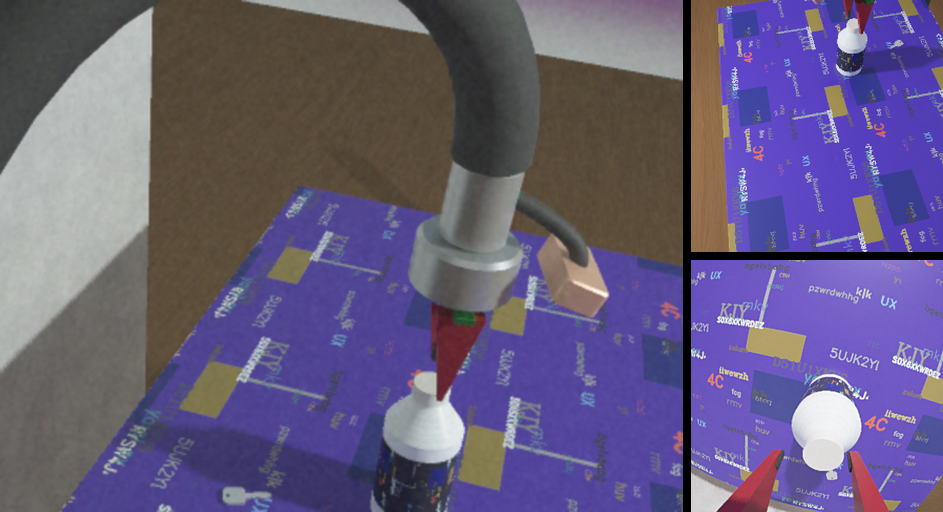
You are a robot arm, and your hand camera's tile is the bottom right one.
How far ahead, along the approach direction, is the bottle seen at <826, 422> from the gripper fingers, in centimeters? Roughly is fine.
approx. 2 cm
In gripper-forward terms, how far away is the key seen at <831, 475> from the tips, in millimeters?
approx. 137 mm
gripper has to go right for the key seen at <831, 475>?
yes
